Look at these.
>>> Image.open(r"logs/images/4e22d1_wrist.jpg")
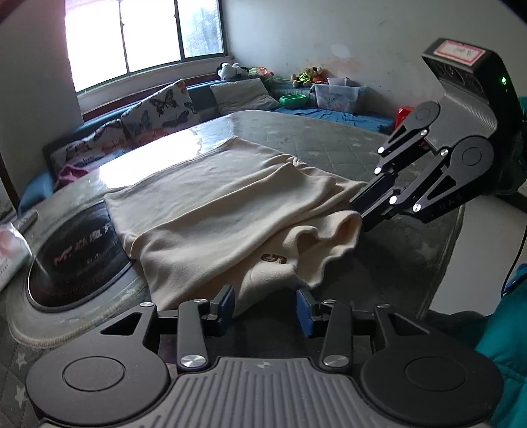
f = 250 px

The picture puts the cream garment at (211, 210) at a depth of 24 cm.
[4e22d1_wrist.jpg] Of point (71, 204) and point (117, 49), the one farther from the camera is point (117, 49).
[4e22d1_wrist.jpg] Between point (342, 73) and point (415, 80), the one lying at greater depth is point (342, 73).
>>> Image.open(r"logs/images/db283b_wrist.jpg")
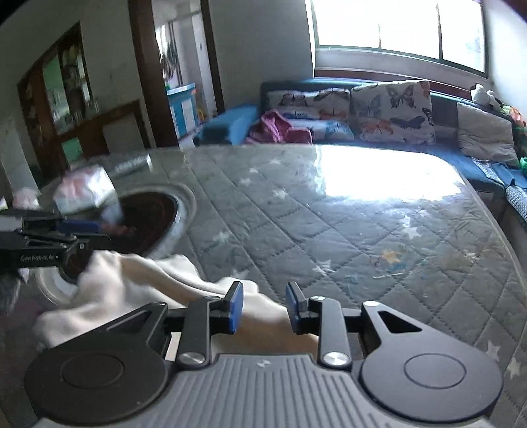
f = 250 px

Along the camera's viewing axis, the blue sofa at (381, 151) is 47 cm out.
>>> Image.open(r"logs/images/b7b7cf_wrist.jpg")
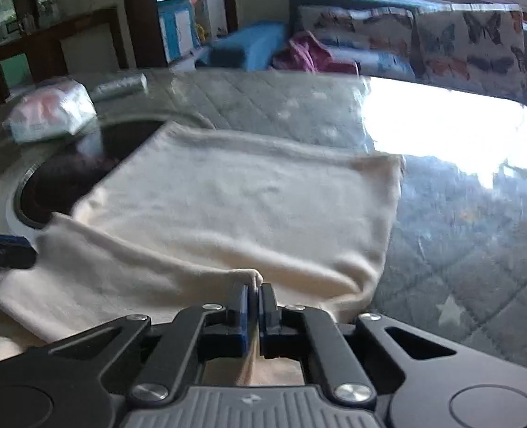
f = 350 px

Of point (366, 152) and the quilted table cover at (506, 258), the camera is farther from point (366, 152).
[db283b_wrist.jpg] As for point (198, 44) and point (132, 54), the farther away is point (198, 44).
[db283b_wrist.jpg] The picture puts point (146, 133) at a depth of 220 cm.
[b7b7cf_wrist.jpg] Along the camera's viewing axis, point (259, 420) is 5 cm out.
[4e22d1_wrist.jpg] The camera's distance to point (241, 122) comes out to 64 cm.
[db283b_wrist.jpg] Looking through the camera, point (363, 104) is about 142 cm away.
